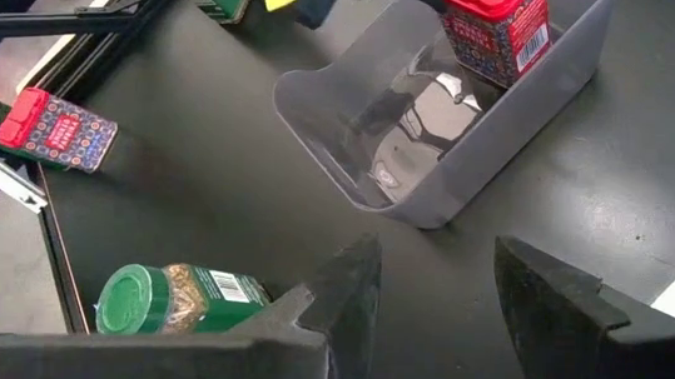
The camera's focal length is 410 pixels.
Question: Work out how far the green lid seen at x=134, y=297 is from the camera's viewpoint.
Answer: 22.7 cm.

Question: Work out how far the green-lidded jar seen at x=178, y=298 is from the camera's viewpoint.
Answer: 23.8 cm.

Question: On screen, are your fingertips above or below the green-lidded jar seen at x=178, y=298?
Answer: Above.

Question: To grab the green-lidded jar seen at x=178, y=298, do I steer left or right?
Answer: Left.

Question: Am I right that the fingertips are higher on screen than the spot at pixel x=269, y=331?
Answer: Yes.

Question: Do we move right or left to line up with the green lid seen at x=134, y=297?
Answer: Left.

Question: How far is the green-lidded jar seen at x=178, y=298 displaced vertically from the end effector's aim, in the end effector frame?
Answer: Down by 9.1 cm.

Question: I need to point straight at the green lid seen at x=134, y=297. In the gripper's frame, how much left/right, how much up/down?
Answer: Left by 15.9 cm / down by 8.4 cm.

